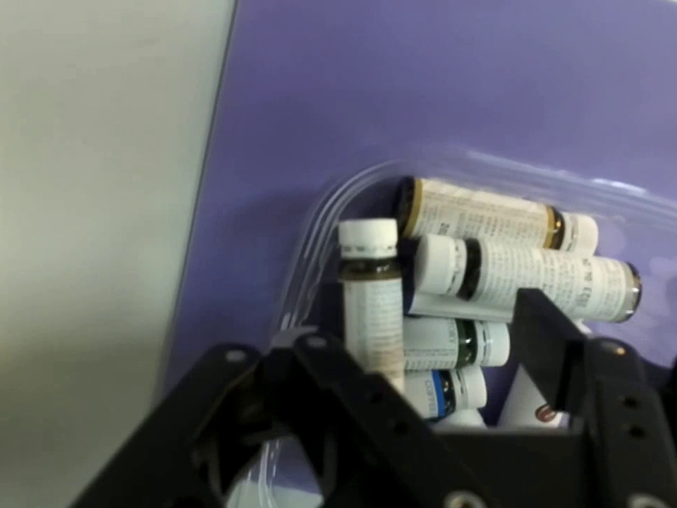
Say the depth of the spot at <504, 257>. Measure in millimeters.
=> 188 millimeters.
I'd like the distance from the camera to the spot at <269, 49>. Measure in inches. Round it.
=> Roughly 8 inches.
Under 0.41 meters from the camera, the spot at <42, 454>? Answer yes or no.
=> Yes
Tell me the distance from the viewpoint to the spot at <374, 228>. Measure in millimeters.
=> 168 millimeters, roughly.
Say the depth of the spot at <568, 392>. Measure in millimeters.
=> Around 132 millimeters.
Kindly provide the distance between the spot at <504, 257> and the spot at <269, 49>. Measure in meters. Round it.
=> I'd say 0.12 meters.
